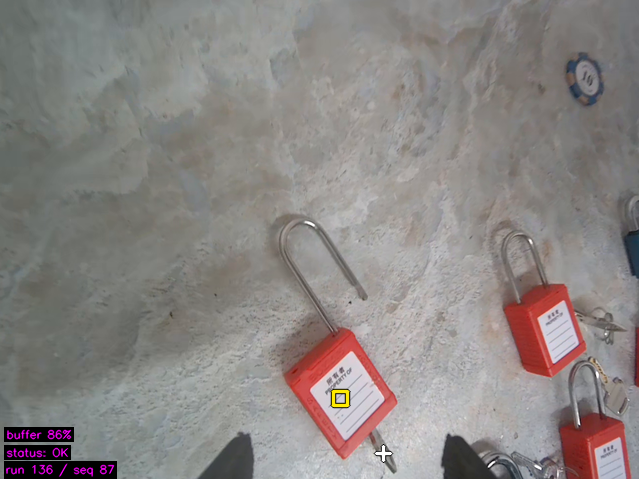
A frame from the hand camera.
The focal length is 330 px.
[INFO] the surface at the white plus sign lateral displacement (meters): right: 0.020
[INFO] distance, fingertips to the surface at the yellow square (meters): 0.070
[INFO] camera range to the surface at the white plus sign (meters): 0.171
